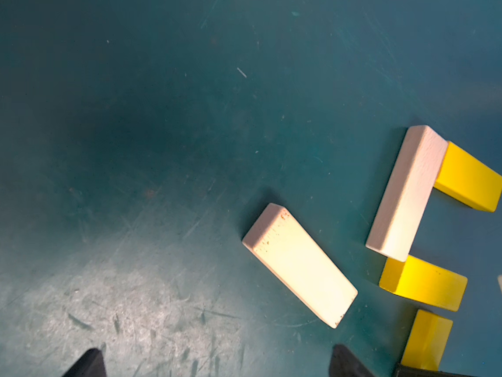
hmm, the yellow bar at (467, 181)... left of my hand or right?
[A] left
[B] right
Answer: [B]
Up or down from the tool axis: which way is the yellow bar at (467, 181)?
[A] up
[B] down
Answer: [B]
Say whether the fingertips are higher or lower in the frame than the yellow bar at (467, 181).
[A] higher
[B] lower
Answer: [B]
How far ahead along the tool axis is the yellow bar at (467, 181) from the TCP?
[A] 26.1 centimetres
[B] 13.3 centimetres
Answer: [B]
